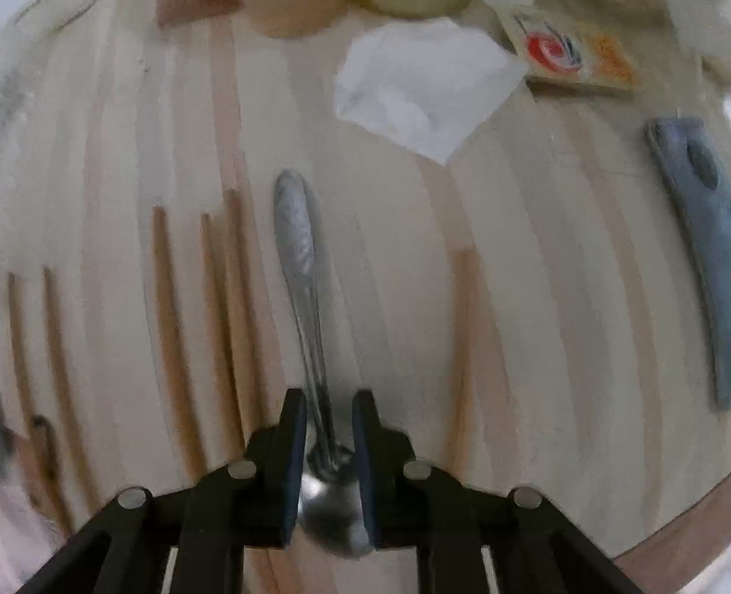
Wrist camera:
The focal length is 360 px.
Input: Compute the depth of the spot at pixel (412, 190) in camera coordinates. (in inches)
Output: That's 6.1 in.
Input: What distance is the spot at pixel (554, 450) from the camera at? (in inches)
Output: I'd estimate 5.4 in.
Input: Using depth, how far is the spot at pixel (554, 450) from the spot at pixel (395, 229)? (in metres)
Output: Just about 0.122 m.
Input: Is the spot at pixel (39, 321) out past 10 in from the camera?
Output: nope
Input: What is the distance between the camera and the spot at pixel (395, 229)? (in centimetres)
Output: Its depth is about 15.2 cm.
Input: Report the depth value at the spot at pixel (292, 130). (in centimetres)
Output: About 16.1 cm from the camera.
